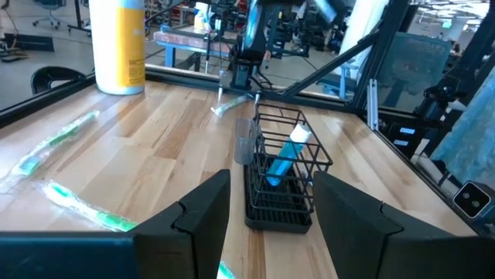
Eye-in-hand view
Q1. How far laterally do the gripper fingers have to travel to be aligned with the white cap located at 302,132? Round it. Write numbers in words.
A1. Right: six centimetres

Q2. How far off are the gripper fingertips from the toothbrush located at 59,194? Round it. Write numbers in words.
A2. Thirty-two centimetres

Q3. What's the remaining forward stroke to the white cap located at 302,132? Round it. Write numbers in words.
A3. Twenty-three centimetres

